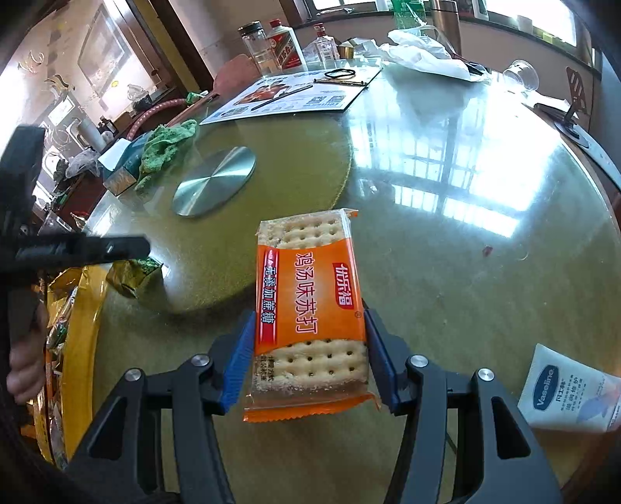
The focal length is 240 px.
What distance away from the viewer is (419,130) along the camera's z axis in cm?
21.5

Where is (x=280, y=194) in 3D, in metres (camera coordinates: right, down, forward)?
(-0.026, -0.057, 0.217)

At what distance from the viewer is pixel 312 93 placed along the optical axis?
33.0 centimetres

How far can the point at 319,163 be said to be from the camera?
0.736ft

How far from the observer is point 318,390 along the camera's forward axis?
3.65 inches

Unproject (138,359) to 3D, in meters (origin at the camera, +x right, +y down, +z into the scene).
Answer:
(-0.174, 0.107, 0.182)

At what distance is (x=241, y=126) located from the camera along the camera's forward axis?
33.4 cm

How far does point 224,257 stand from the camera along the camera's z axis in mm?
199

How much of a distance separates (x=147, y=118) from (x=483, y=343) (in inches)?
66.21

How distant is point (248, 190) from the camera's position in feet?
0.772

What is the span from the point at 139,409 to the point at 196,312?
0.144 m

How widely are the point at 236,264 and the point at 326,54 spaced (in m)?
0.604

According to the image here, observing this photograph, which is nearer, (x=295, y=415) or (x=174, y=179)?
(x=295, y=415)

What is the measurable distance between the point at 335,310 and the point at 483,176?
0.193 m

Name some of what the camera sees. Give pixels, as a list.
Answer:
- round glass table [466,252]
- white bag [423,54]
- Vaseline tube [567,392]

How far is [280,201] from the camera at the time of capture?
0.212 metres

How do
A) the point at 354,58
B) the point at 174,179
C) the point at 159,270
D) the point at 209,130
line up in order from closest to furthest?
1. the point at 159,270
2. the point at 174,179
3. the point at 209,130
4. the point at 354,58

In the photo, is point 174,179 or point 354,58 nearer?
point 174,179
